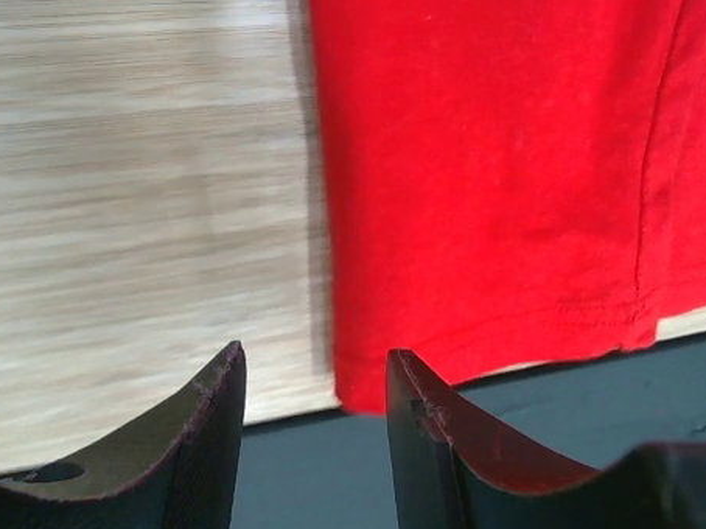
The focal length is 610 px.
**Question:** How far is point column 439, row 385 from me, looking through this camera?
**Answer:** 117 mm or so.

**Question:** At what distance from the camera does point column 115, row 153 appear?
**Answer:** Its depth is about 148 mm.

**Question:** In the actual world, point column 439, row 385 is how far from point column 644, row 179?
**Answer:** approx 119 mm

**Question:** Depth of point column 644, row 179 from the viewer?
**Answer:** About 195 mm.

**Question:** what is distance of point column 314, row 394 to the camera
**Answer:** About 197 mm from the camera.

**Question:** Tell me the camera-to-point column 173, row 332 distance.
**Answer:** 172 mm.

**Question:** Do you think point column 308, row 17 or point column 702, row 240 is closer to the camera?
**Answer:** That would be point column 308, row 17.

